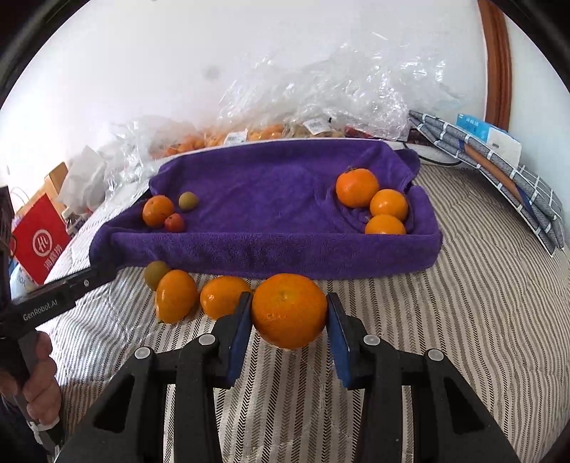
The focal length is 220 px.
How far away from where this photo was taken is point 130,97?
0.382 meters

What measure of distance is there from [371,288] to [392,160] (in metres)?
0.164

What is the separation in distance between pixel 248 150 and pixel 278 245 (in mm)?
217

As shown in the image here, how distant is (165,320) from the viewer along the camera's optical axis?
13.5cm

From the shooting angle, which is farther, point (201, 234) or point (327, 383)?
point (201, 234)

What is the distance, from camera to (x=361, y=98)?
30.6 cm

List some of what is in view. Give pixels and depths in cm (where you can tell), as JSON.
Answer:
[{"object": "small red fruit", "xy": [174, 223], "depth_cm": 21.1}, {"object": "large orange", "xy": [288, 310], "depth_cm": 9.8}, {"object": "red paper bag", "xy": [39, 238]}, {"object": "purple towel-lined tray", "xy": [270, 249], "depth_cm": 15.2}, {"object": "small greenish fruit", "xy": [188, 201], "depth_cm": 24.1}]

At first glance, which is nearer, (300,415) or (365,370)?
(365,370)

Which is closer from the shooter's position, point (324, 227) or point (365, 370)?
point (365, 370)

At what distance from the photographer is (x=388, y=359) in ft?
0.208

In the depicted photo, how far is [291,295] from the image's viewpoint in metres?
0.103

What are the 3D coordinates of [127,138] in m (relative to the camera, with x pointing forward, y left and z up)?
(0.278, 0.288, 0.185)

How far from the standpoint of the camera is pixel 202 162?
315mm

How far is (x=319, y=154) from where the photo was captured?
28.8 centimetres

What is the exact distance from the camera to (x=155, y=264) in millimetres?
165

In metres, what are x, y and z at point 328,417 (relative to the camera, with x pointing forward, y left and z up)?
(0.091, -0.022, -0.096)

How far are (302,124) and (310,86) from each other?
0.314 feet

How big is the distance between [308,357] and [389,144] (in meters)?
0.304
